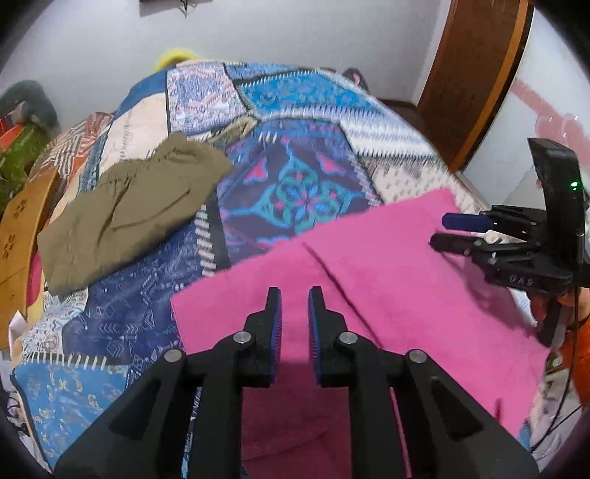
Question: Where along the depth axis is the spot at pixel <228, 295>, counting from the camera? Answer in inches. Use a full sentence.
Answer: The spot at pixel <228, 295> has a depth from the camera of 5 inches.

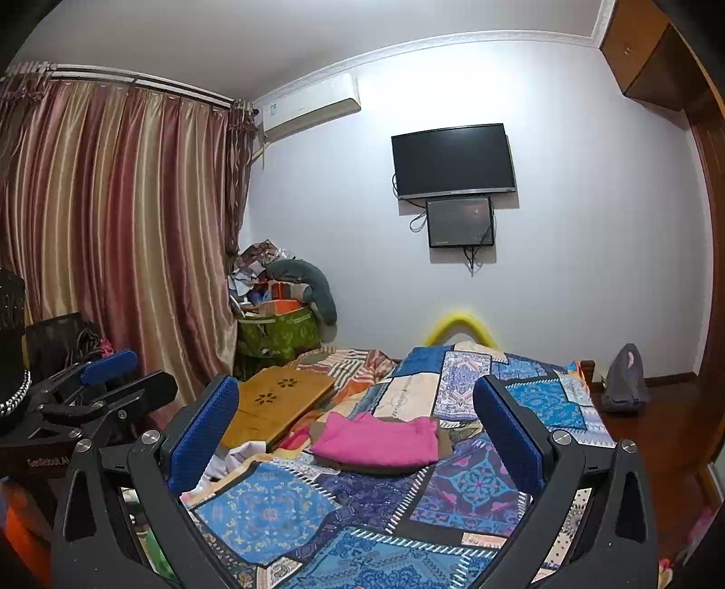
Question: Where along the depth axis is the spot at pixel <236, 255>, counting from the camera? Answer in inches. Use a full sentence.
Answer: The spot at pixel <236, 255> has a depth from the camera of 87 inches.

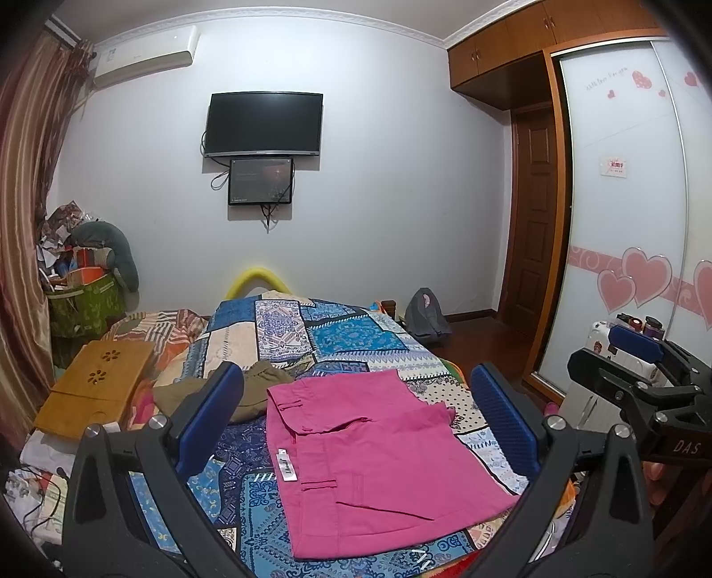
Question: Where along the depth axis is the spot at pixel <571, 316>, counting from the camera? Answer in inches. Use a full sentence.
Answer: The spot at pixel <571, 316> has a depth from the camera of 44 inches.

